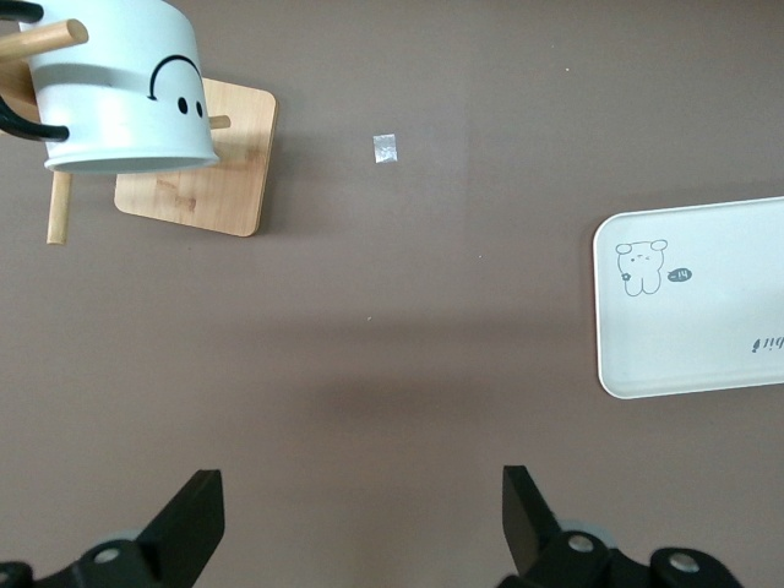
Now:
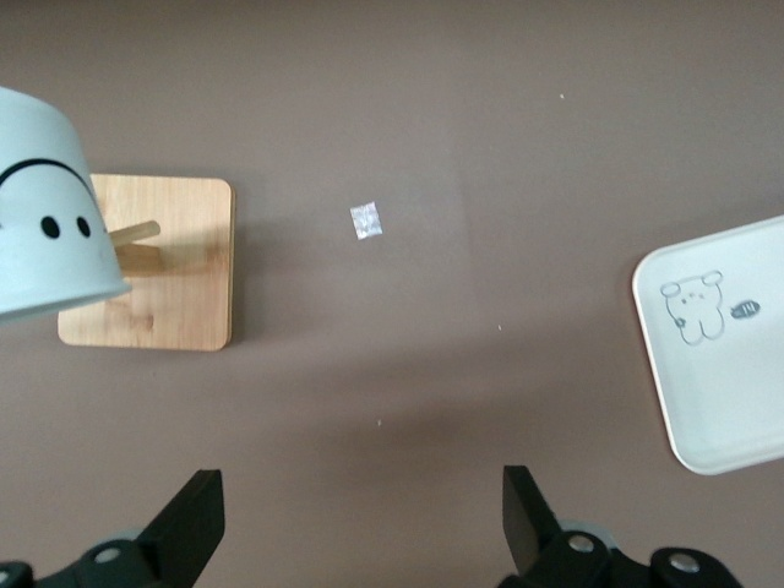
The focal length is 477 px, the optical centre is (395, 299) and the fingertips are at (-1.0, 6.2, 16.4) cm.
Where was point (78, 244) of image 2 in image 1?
[195, 120]
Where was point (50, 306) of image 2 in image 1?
[173, 160]
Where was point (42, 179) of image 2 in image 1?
[180, 70]
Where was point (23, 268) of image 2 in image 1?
[164, 130]
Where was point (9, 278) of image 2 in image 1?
[155, 134]
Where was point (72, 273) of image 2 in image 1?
[189, 140]
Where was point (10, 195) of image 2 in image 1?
[162, 78]
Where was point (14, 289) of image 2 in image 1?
[158, 142]
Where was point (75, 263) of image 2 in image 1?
[192, 134]
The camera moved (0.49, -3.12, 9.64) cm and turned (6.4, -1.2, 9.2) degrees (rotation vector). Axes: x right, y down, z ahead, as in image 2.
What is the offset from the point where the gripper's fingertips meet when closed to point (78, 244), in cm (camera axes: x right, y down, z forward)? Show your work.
Match in image 1: (195, 120)
Lens distortion: small
With the camera's turn undone = (195, 120) rotated by (-6.4, 1.2, -9.2) degrees = (192, 211)
Parallax in x = 192 - 78 = 114 px
Pixels from centre = 192 - 395 = -203 px
Depth = (focal length * move right - pixels from centre * move ahead) / parallax = (477 * 0.49 - (-203) * 9.64) / 114 = (233.73 - (-1956.92)) / 114 = 2190.65 / 114 = 19.2 cm
Right of the camera ≈ -12.9 cm
Down from the camera ≈ -2.3 cm
From the fingertips = (right, down, depth) - fingertips = (-12.9, -2.3, 19.2) - (-1.0, 6.2, 16.4) = (-11.9, -8.5, 2.8) cm
If I closed now, would that point be between the fingertips? no
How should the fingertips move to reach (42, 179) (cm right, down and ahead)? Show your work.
Match in image 1: (180, 70)
Lens distortion: small
With the camera's turn undone = (180, 70) rotated by (-6.4, 1.2, -9.2) degrees = (173, 168)
Parallax in x = 173 - 42 = 131 px
Pixels from centre = 173 - 395 = -222 px
Depth = (focal length * move right - pixels from centre * move ahead) / parallax = (477 * 0.49 - (-222) * 9.64) / 131 = (233.73 - (-2140.08)) / 131 = 2373.81 / 131 = 18.1 cm
Right of the camera ≈ -13.6 cm
Down from the camera ≈ -4.6 cm
From the fingertips = (right, down, depth) - fingertips = (-13.6, -4.6, 18.1) - (-1.0, 6.2, 16.4) = (-12.6, -10.8, 1.7) cm
If I closed now, would that point be between the fingertips? no
